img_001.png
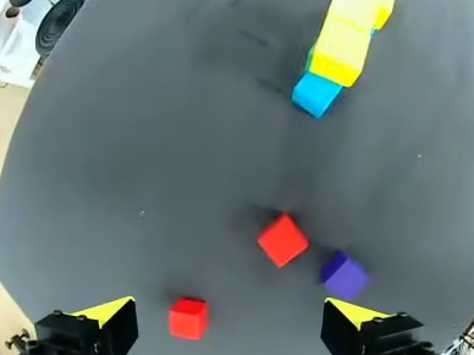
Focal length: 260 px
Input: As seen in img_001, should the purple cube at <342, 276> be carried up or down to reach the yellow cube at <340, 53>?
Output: up
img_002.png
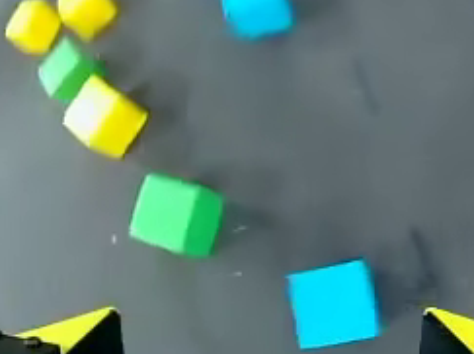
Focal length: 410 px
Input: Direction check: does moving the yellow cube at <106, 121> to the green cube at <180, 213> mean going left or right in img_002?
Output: right
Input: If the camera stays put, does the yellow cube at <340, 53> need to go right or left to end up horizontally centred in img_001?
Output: left
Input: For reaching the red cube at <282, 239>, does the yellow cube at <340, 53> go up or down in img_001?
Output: down
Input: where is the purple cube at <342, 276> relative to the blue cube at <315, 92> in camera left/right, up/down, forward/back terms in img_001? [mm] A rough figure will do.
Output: right by 26 millimetres, down by 148 millimetres, forward by 14 millimetres
